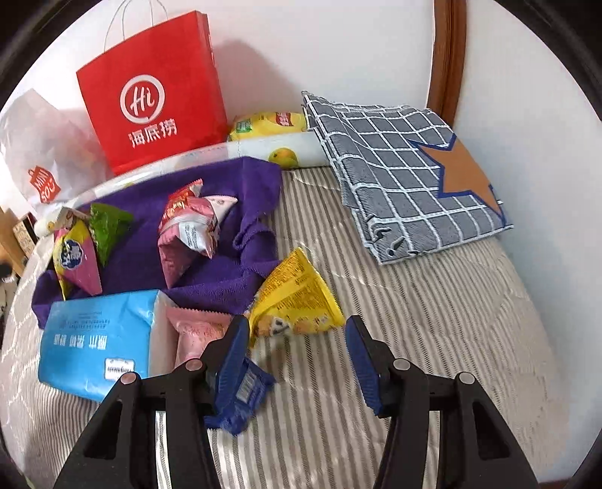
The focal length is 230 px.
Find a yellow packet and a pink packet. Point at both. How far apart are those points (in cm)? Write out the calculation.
Yellow packet: at (297, 296), depth ≈ 15.3 cm
Pink packet: at (199, 331), depth ≈ 14.5 cm
Difference across the image ≈ 7.2 cm
Depth difference = 15.3 - 14.5 = 0.8 cm
Total distance = √(difference across the image² + depth difference²) = √(7.2² + 0.8²) = 7.2 cm
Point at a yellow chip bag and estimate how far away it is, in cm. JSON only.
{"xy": [267, 125], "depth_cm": 34.0}
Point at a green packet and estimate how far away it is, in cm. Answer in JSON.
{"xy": [107, 229], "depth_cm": 21.7}
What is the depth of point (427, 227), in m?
0.21
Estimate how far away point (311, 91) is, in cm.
37.1
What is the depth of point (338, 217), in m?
0.26
